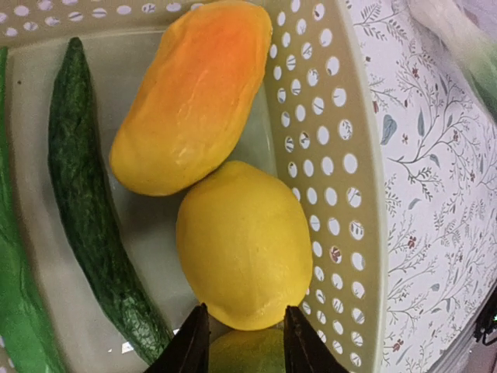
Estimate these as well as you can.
To keep a tool well away from the green round fruit at (x=238, y=351), on which side of the dark green cucumber at (x=80, y=180) should it wait, left or right in the image?
=> left
If a divider were set up midway between the dark green cucumber at (x=80, y=180) and the green round fruit at (x=238, y=351), which compartment would the dark green cucumber at (x=80, y=180) end up in, from the camera's view: left or right?
=> left
